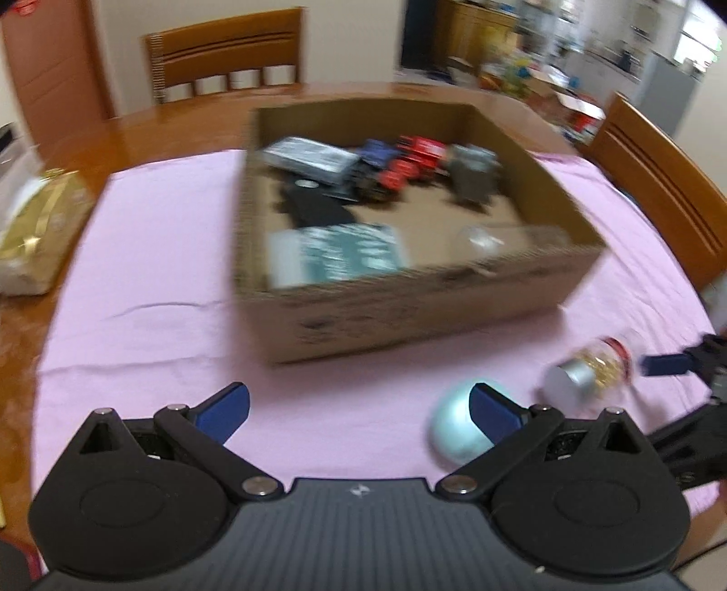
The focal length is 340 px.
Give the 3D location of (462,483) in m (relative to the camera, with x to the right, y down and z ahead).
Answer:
(0.021, 0.036, 0.059)

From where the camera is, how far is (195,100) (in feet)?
1.510

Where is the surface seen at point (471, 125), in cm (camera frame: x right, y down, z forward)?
(12.9, -20.8, 33.5)

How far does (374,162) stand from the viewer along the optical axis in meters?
0.268

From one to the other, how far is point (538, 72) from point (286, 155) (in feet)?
11.647

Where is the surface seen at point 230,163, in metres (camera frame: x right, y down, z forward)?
(-0.145, -0.159, 0.336)

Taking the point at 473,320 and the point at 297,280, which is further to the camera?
the point at 473,320

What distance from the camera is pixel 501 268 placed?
178 mm

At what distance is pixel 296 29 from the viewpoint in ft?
1.881

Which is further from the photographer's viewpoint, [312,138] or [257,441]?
[312,138]

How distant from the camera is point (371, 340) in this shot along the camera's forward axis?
210 mm

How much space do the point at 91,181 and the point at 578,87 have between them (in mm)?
5119

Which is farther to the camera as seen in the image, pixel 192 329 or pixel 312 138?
pixel 312 138

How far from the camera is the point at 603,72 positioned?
8.733 ft

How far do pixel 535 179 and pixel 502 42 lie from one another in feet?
12.365

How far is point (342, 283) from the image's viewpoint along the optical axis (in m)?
0.158

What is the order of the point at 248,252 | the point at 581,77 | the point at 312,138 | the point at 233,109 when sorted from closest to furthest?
1. the point at 248,252
2. the point at 312,138
3. the point at 233,109
4. the point at 581,77

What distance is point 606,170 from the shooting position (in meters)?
0.486

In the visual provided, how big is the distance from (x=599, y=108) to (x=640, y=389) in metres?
3.675

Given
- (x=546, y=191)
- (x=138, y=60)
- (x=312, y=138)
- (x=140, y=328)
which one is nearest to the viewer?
(x=140, y=328)

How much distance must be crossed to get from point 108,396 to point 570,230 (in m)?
0.370

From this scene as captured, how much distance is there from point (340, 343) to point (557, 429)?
140 millimetres

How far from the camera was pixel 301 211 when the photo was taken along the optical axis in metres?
0.248
